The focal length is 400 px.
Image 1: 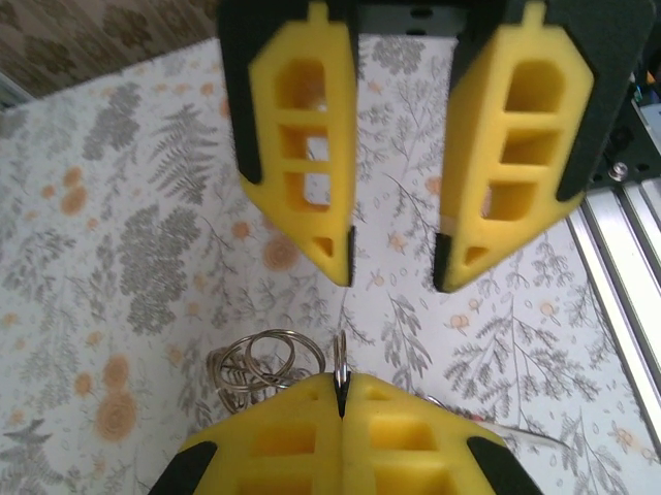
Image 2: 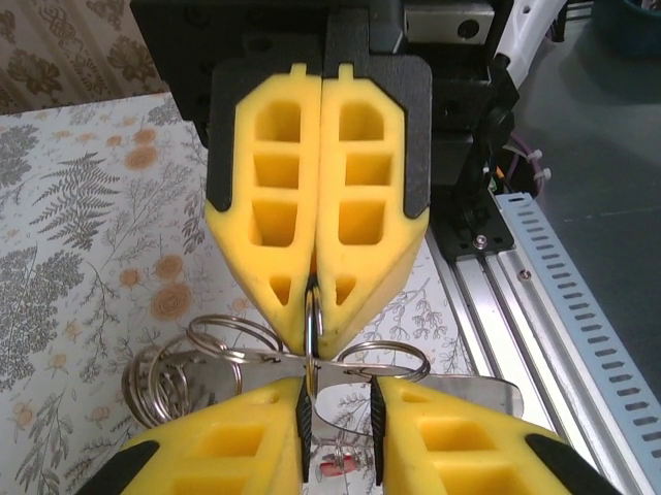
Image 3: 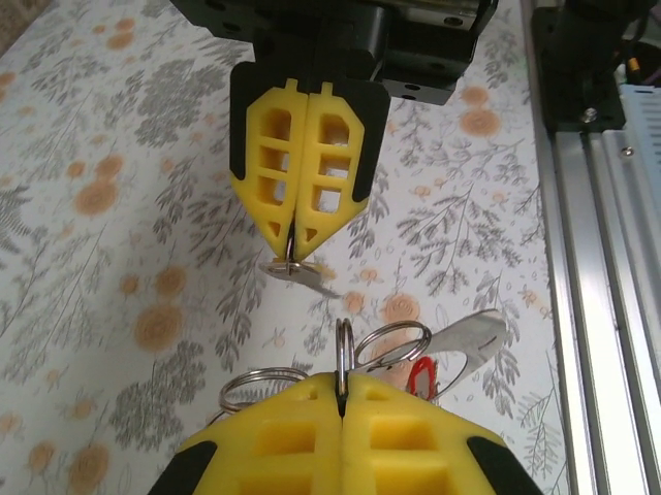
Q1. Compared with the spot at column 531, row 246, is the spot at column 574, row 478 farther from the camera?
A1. no

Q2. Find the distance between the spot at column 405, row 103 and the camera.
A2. 0.434 m

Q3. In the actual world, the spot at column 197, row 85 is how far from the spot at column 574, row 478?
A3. 0.523 m

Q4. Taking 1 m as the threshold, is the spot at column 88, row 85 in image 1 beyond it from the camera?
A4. no

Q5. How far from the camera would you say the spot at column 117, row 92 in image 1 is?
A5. 0.569 m

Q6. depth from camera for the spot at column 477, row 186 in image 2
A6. 0.406 m

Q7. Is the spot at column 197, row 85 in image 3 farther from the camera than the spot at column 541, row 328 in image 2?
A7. yes

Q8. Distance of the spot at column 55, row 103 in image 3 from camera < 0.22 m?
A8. no

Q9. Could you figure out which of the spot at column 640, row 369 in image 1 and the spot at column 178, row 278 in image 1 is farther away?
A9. the spot at column 178, row 278 in image 1

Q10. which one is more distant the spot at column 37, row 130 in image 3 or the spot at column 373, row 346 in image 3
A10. the spot at column 37, row 130 in image 3

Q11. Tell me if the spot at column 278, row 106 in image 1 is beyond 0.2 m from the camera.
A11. no

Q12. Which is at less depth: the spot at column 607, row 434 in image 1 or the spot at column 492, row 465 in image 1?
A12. the spot at column 492, row 465 in image 1

